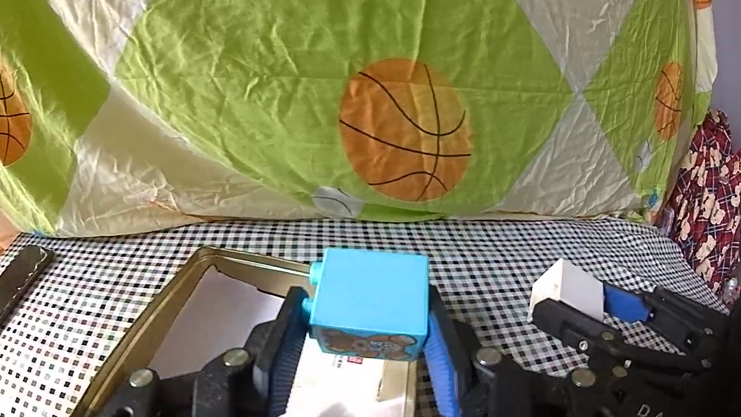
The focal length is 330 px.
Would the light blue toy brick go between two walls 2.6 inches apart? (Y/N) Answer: Y
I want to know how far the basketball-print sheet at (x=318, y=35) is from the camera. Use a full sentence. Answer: Measured from the camera, the basketball-print sheet is 10.2 inches away.
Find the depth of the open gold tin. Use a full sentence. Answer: Relative to the camera, the open gold tin sits at a depth of 8.3 inches.
